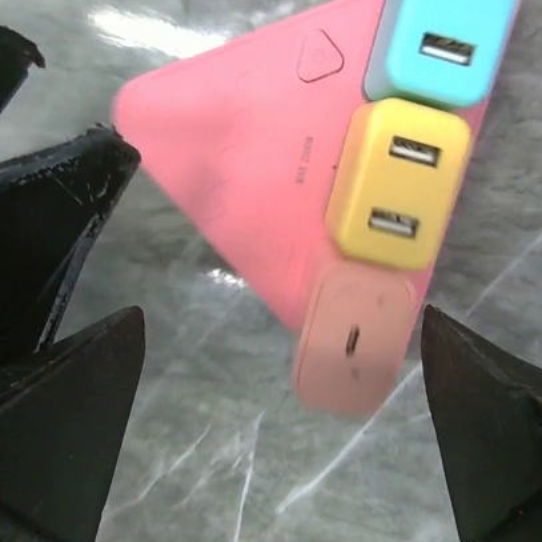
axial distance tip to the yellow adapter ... 1.8 centimeters.
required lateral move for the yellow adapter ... Right.
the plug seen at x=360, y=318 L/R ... Right.
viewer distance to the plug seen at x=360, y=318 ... 13.8 centimeters.
